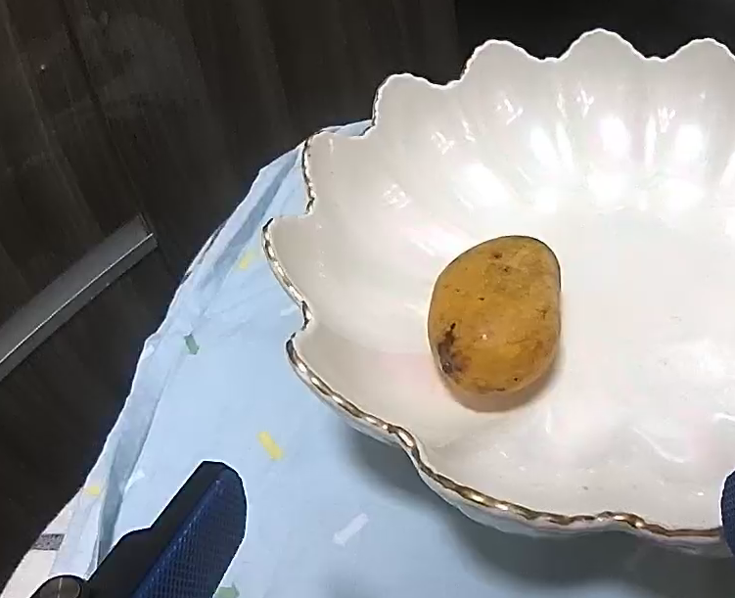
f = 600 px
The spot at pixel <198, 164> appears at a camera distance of 515mm.
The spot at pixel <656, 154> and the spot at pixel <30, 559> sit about 354mm from each other.
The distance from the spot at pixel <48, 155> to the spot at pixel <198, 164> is 144mm.
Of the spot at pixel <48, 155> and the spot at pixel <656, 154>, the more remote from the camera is the spot at pixel <48, 155>.
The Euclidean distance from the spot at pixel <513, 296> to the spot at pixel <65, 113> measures 377mm.
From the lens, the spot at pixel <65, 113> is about 403mm away.
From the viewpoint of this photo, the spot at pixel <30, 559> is 209mm away.
